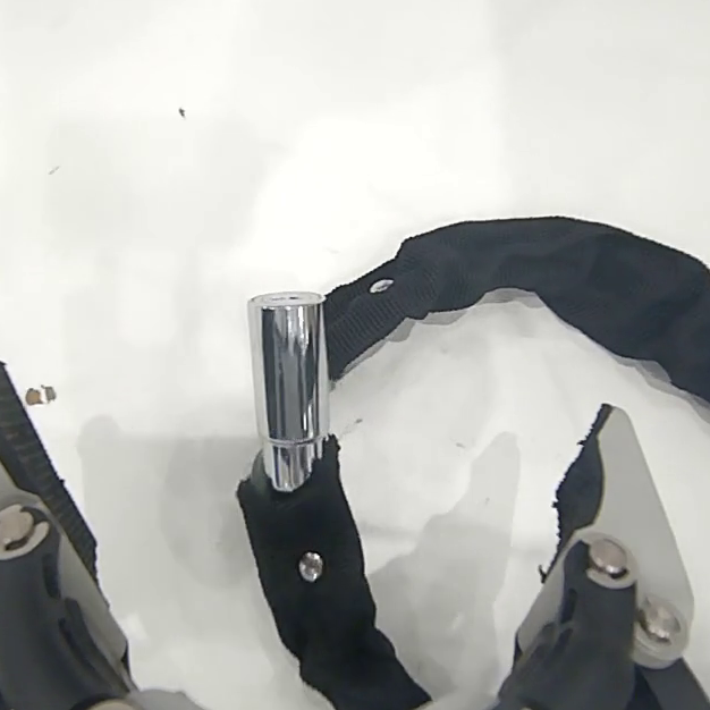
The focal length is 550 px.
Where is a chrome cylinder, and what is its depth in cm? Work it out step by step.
Location: (286, 391)
Endpoints: (285, 291), (297, 488)
Apparent span = sqrt((297 - 285)^2 + (488 - 291)^2) = 197 px
Actual span: about 4.7 cm
Distance from the camera = focal length * actual span / apparent span = 550 * 4.7 / 197 = 13.1 cm
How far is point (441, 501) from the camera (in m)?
0.160
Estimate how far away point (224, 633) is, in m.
0.152
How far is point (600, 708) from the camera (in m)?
0.067
